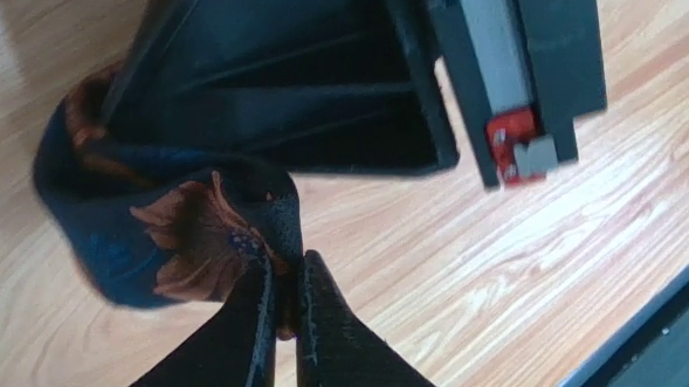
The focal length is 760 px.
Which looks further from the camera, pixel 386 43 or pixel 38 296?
pixel 38 296

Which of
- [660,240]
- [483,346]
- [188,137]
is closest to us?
[188,137]

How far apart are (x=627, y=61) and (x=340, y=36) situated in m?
0.20

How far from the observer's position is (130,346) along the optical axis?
205 mm

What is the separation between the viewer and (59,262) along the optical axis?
18.4 cm

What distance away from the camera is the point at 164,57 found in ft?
0.46

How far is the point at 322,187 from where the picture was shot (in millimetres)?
229

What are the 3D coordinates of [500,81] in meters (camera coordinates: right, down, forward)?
(0.024, -0.018, 0.120)

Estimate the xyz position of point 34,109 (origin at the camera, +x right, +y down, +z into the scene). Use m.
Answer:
(-0.071, -0.019, 0.167)

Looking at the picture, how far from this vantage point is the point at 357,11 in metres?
0.14

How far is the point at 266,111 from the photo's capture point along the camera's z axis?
0.504 ft

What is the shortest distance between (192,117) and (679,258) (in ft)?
1.02

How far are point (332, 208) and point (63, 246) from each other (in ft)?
0.27

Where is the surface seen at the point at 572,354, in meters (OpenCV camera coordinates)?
(0.103, 0.073, 0.355)

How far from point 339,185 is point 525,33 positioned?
0.13m

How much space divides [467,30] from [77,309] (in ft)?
0.42

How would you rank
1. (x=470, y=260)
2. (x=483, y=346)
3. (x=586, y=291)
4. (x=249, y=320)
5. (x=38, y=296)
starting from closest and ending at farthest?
(x=249, y=320) → (x=38, y=296) → (x=470, y=260) → (x=483, y=346) → (x=586, y=291)

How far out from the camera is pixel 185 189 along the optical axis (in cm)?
13.7

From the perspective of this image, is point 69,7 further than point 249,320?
Yes

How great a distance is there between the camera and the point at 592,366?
37.8cm

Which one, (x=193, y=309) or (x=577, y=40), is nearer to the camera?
(x=577, y=40)

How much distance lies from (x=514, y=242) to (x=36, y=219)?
0.18m

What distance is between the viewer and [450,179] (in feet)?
0.86
